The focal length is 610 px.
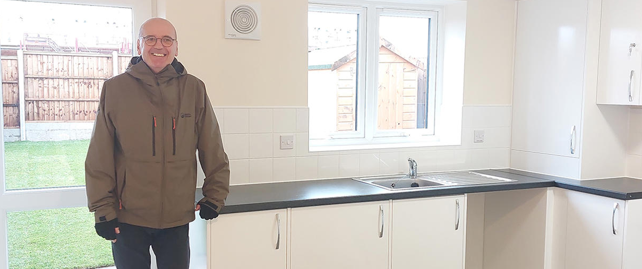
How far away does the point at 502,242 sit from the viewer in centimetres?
399

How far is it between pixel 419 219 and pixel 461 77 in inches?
46.9

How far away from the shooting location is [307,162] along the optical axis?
141 inches

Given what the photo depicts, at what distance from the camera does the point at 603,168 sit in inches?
147

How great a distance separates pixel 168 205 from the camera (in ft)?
8.38

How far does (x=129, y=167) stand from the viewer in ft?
8.25

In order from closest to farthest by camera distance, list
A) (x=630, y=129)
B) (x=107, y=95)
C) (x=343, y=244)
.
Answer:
(x=107, y=95) → (x=343, y=244) → (x=630, y=129)

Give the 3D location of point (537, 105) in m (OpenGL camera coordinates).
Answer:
(1.39, 0.19, -3.95)

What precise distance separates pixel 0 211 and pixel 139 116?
3.53 ft

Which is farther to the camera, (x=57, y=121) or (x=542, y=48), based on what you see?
(x=542, y=48)

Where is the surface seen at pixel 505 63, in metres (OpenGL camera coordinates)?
(1.23, 0.48, -4.12)

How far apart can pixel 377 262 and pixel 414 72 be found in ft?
4.95

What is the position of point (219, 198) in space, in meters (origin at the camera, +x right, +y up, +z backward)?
(-0.44, -0.28, -2.65)

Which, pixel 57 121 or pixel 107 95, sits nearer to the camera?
pixel 107 95

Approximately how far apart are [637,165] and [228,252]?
258 centimetres

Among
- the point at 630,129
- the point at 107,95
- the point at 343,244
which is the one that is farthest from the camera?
the point at 630,129

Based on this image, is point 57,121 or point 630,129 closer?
point 57,121

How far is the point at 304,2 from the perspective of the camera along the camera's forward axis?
3468mm

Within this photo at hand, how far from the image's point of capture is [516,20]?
4.09m

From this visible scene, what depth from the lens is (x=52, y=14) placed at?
10.1 feet

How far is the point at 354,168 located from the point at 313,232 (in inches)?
32.1

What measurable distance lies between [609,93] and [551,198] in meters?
0.70

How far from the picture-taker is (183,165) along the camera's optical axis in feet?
8.51
